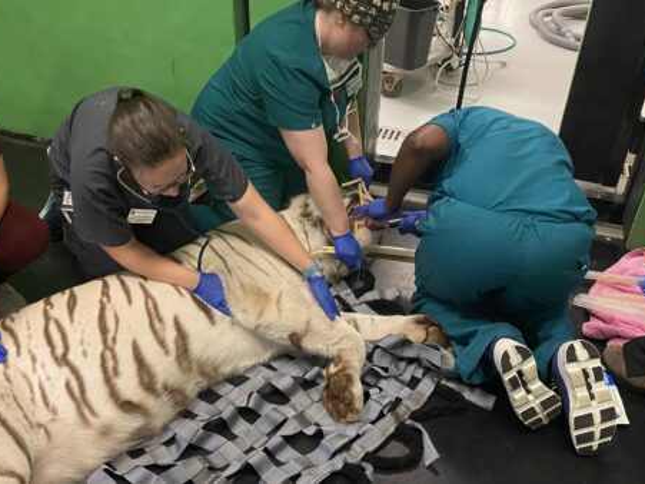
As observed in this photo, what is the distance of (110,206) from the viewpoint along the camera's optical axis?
1826 mm

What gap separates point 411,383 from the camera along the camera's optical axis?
2207 millimetres

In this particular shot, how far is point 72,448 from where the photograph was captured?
1.84 meters

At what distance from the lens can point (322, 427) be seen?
2.06 meters

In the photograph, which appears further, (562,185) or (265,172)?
(265,172)

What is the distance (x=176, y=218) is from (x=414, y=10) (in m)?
1.78

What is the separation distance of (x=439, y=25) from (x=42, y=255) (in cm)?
261

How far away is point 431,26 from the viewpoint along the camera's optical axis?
3442 mm

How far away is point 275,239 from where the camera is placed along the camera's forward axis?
2.07 m

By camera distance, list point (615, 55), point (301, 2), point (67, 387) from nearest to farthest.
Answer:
point (67, 387) → point (301, 2) → point (615, 55)

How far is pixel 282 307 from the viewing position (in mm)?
2080

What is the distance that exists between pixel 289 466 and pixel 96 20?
2167mm

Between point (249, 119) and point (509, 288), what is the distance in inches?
43.9

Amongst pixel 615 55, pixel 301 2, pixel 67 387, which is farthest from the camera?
pixel 615 55

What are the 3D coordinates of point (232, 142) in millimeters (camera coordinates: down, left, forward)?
(-384, 349, 2472)

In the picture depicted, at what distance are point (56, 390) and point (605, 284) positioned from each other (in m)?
2.01

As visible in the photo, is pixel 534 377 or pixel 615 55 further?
pixel 615 55

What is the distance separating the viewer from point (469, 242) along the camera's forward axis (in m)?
1.95

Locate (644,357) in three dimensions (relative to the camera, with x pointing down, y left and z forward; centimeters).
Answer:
(39, -108, 221)

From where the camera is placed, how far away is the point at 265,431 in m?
2.06

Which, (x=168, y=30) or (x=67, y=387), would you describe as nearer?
(x=67, y=387)

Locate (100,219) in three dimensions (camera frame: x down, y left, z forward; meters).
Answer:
(-0.06, 0.64, 1.82)

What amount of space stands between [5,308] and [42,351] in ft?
2.42
